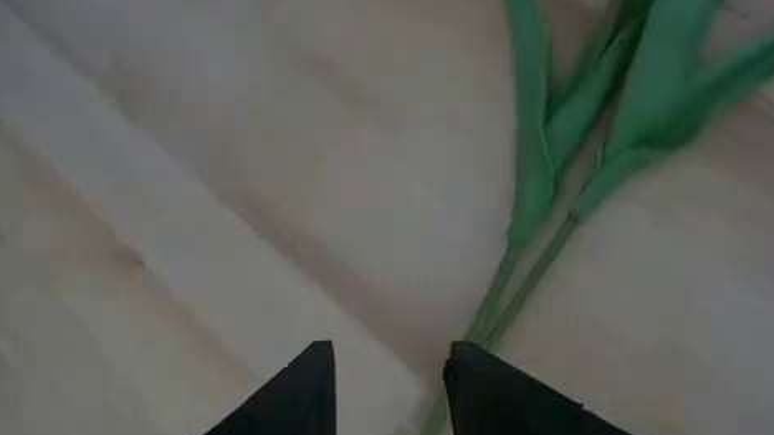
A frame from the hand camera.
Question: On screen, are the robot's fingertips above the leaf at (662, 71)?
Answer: No.

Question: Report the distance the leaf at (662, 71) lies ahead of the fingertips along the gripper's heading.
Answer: About 8.8 centimetres along the axis.

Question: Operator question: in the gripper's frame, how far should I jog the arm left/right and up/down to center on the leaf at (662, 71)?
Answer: To center the leaf at (662, 71) on the tool axis, the gripper moves 9.1 centimetres to the right and 5.5 centimetres up.

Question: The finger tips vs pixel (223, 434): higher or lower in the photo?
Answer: In the photo, the finger tips appear higher than pixel (223, 434).

